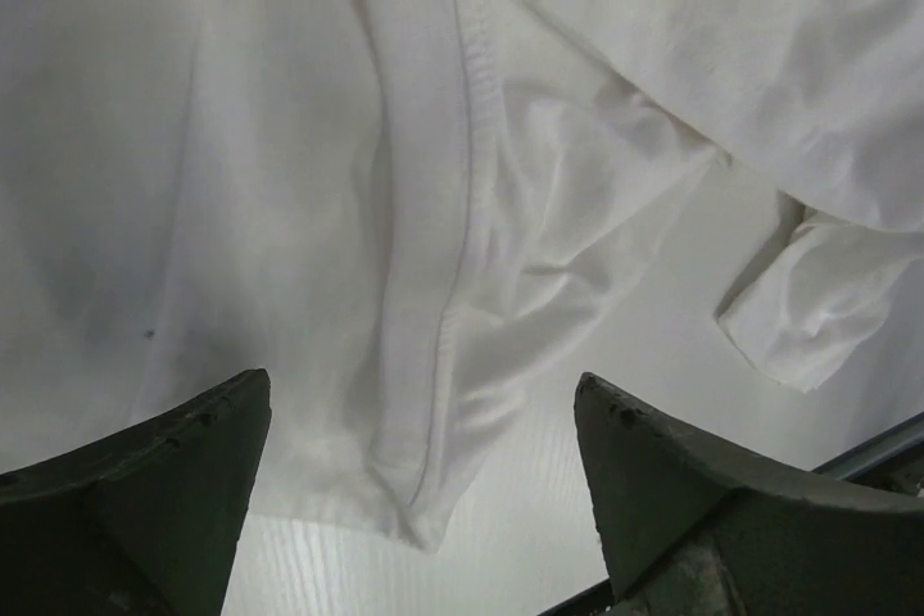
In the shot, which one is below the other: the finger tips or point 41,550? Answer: Point 41,550 appears below the finger tips in the shot.
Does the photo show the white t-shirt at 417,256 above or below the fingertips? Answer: The white t-shirt at 417,256 appears above the fingertips in the photo.
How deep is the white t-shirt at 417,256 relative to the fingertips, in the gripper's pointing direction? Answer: It's 0.038 meters.
